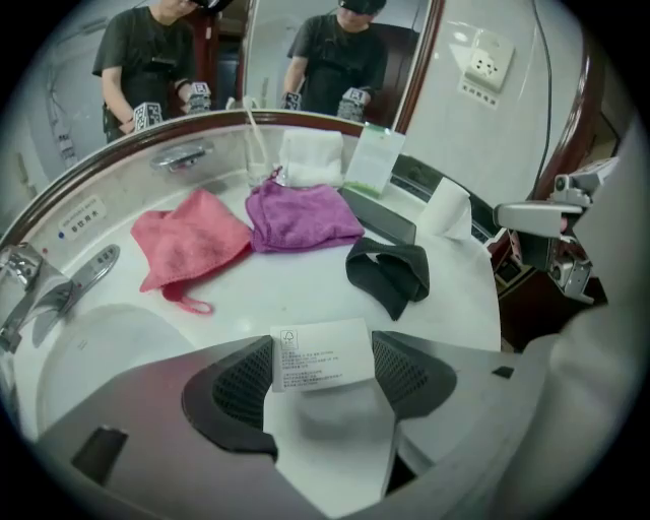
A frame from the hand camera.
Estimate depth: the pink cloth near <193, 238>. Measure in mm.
The camera sees the pink cloth near <193, 238> at a depth of 141 millimeters.
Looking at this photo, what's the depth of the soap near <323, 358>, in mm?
The distance from the camera to the soap near <323, 358> is 82 millimeters.
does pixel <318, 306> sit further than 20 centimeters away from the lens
no
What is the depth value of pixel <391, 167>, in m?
Measured from the camera, pixel <391, 167> is 0.280 meters away.
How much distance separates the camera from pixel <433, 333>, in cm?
The distance between the lens and pixel <433, 333> is 14.1 centimeters.
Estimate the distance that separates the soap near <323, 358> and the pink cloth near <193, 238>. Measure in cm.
From the soap near <323, 358> to the pink cloth near <193, 238> it is 17.5 centimeters.
